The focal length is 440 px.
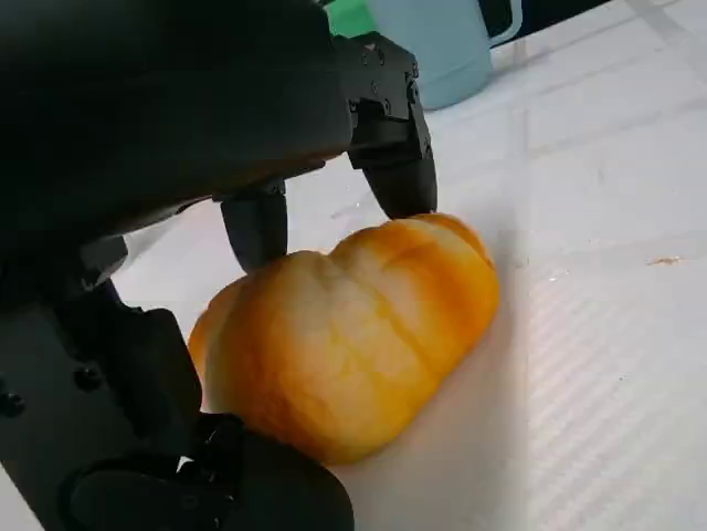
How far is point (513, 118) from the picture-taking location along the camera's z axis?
0.269 m

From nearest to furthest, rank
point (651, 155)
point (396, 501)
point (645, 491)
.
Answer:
1. point (645, 491)
2. point (396, 501)
3. point (651, 155)

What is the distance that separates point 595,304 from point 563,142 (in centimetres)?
12.0

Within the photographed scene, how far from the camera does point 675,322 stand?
11.0 cm

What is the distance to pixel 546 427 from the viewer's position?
10.4cm

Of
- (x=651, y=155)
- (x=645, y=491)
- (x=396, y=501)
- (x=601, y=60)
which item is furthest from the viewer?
(x=601, y=60)

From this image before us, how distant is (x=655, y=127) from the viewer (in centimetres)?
18.6

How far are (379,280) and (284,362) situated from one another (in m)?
0.032

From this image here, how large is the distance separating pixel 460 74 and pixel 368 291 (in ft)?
0.905

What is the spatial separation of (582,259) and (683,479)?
7.6 cm

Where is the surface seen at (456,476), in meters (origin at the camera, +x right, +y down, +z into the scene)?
(0.024, 0.051, 0.104)

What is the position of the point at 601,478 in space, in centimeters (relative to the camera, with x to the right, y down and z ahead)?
(5.0, 4.4, 8.9)

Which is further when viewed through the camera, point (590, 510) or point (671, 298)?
point (671, 298)

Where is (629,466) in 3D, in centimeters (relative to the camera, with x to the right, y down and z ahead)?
(5.6, 4.1, 8.9)

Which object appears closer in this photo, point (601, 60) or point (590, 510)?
point (590, 510)

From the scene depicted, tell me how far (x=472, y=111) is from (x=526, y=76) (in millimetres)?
51

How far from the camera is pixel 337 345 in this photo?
0.100 meters

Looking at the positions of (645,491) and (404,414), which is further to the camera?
(404,414)

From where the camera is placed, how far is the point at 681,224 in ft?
0.444

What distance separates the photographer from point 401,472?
113mm

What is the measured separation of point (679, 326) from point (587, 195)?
77mm

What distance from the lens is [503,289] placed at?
0.152 meters

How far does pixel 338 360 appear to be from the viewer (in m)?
0.100
